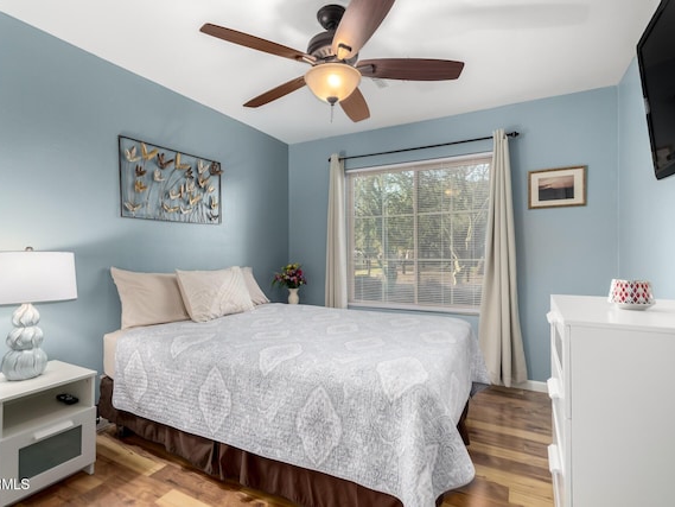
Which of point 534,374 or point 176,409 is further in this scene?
point 534,374

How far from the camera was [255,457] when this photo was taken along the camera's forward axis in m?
1.73

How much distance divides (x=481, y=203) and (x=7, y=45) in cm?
368

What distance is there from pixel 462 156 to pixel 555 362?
2460 mm

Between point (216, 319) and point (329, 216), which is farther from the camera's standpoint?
point (329, 216)

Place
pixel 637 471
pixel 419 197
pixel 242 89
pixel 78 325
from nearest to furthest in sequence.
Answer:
pixel 637 471, pixel 78 325, pixel 242 89, pixel 419 197

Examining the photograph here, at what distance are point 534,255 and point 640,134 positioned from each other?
1.19m

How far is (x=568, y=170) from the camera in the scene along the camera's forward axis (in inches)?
124

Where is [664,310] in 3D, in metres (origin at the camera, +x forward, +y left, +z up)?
(1.36, -1.21, -0.21)

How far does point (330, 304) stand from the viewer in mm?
3997

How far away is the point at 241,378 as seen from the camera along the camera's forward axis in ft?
5.64

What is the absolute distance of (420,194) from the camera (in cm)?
377

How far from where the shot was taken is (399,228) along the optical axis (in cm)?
389

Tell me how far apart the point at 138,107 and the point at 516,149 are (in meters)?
3.24

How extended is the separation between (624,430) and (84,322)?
2827 millimetres

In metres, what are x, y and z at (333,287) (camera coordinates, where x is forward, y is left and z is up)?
(4.03, 0.05, -0.39)

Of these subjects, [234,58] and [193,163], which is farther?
[193,163]

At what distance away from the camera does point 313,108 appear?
3.38 meters

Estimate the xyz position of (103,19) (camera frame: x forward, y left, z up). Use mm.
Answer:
(2057, 1383, 1381)

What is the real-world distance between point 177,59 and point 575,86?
3136 mm

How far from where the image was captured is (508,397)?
3060 mm

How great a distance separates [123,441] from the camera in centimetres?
224

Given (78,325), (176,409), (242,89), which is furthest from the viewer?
(242,89)
